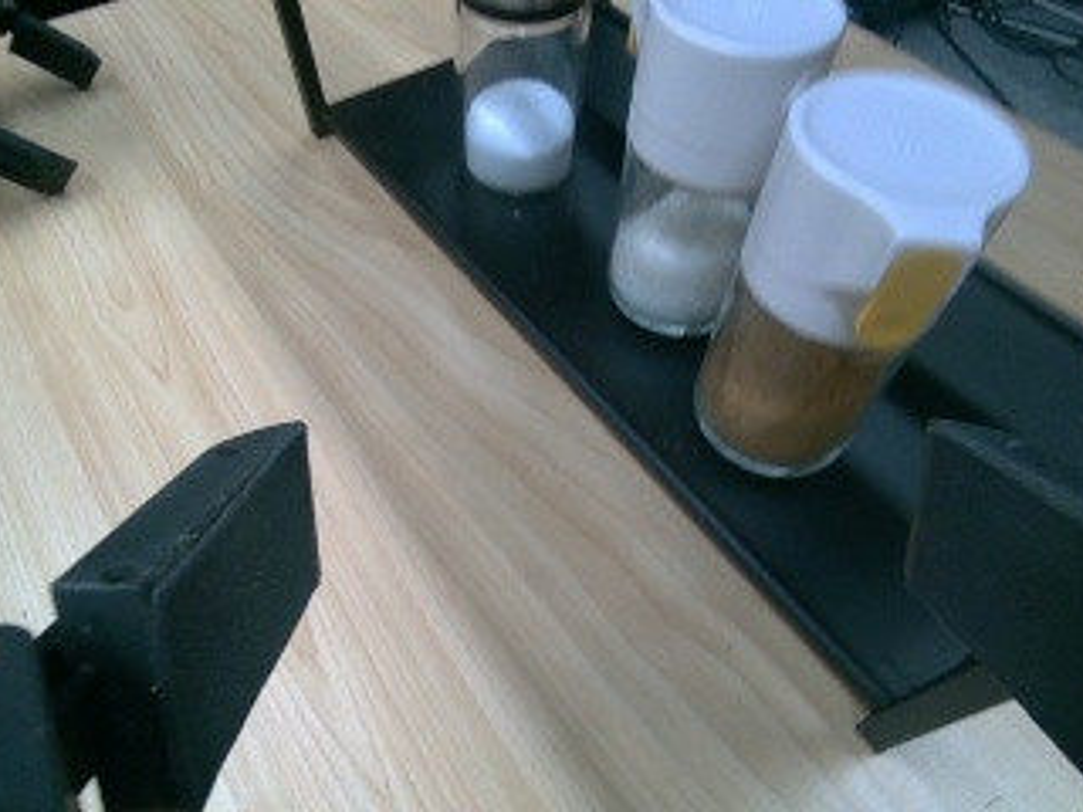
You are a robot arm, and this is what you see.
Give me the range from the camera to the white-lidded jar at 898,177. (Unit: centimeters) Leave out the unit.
17.4
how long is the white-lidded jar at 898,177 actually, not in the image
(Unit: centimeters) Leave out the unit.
13.2
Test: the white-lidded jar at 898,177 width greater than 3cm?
yes
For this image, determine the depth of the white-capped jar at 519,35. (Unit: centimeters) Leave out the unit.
29.5
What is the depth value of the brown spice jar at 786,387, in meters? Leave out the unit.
0.228
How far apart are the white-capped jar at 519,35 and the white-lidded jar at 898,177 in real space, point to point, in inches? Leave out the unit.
7.1
